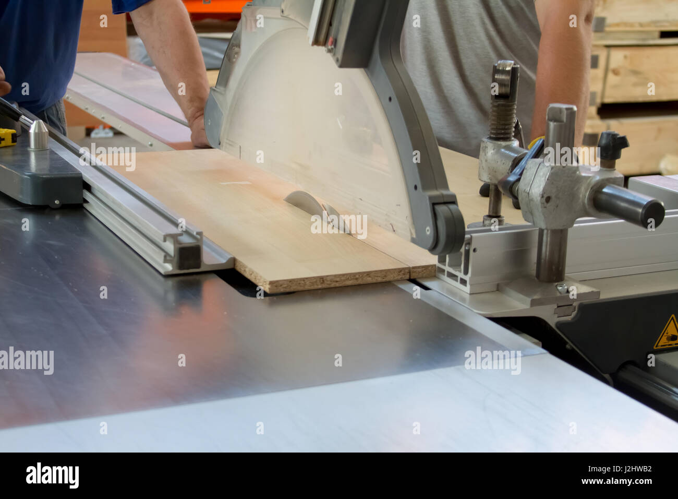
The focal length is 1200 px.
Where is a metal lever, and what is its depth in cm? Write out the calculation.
Position in the image: (518, 171)
Edges: (504, 193), (542, 138)
Size in pixels = √((542 − 504)² + (193 − 138)²) = 67 px
Physical size ≈ 9.8 cm
Distance from the camera = focal length × physical size ÷ size in pixels = 1200 × 9.8 ÷ 67 = 175.5 cm
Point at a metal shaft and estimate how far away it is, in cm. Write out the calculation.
Position in the image: (628, 205)
Edges: (593, 194), (663, 216)
Size in pixels = √((663 − 593)² + (216 − 194)²) = 73 px
Physical size ≈ 9.7 cm
Distance from the camera = focal length × physical size ÷ size in pixels = 1200 × 9.7 ÷ 73 = 159.5 cm
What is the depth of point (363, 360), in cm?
156.0
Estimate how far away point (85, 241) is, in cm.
197.4
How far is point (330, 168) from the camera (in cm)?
205.3
